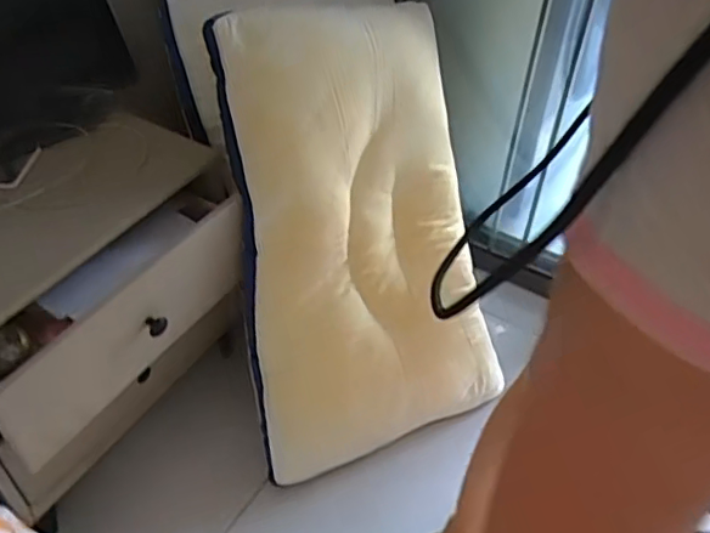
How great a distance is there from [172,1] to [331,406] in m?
0.586

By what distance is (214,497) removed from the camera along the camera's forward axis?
1010 mm

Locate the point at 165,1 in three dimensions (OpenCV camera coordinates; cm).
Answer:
(-24.2, -34.0, 86.7)

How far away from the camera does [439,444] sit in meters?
1.091

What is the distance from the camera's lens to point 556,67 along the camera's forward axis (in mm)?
1135

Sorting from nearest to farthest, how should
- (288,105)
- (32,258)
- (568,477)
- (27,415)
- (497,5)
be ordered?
(568,477) < (27,415) < (32,258) < (288,105) < (497,5)

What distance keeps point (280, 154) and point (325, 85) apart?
112 mm

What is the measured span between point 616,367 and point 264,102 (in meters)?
0.658

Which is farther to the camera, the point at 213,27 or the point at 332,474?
the point at 332,474

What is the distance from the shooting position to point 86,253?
2.636ft

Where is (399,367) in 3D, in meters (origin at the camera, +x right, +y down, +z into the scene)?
(0.066, 0.152, 1.034)

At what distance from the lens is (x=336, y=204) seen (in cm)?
96.8

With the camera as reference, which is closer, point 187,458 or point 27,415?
point 27,415

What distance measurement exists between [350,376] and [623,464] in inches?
28.70

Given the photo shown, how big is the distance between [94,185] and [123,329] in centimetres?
20.7

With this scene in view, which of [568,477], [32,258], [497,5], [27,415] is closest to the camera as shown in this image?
[568,477]

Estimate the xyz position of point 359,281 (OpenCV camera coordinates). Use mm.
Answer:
(6, 21, 1008)

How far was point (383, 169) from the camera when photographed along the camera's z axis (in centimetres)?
101.2

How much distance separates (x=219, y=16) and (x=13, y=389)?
1.614 feet

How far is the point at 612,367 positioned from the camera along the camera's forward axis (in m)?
0.285

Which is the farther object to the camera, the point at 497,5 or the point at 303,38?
the point at 497,5

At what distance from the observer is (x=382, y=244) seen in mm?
1035

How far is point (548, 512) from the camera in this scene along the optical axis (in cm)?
27.5
